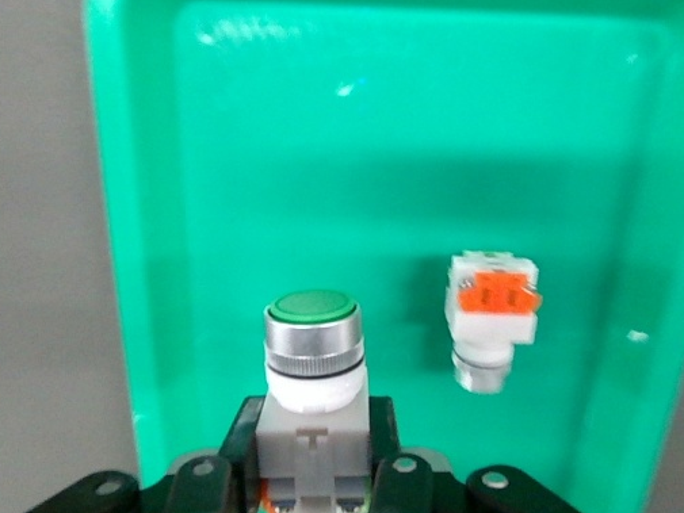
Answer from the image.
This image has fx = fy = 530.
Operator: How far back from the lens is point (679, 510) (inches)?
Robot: 12.1
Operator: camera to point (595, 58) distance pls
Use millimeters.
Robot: 223
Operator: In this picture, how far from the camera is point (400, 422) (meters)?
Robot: 0.292
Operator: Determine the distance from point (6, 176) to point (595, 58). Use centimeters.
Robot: 27.8
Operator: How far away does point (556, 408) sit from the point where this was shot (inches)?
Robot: 11.2
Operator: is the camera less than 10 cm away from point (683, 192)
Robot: no
